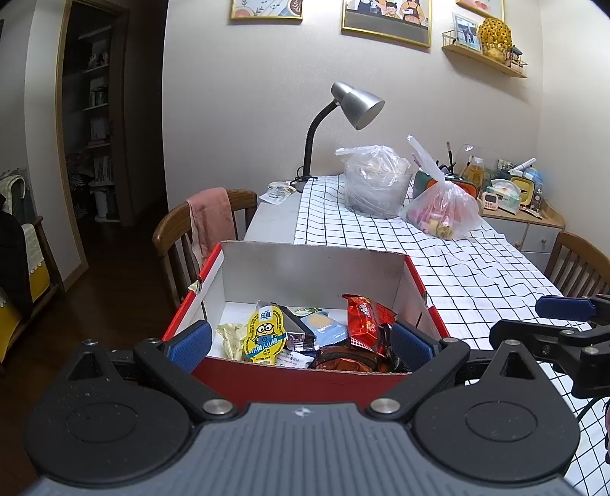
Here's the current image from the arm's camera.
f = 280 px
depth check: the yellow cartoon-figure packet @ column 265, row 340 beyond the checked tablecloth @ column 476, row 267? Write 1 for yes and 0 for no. 0
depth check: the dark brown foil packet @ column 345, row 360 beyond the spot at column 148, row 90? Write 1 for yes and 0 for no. 0
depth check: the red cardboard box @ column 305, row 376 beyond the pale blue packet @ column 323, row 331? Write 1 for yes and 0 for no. 0
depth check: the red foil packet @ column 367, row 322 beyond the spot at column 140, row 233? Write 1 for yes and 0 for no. 0
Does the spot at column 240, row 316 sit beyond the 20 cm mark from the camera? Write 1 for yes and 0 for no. 1
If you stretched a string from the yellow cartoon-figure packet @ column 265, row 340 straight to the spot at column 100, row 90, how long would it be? Approximately 3.045 m.
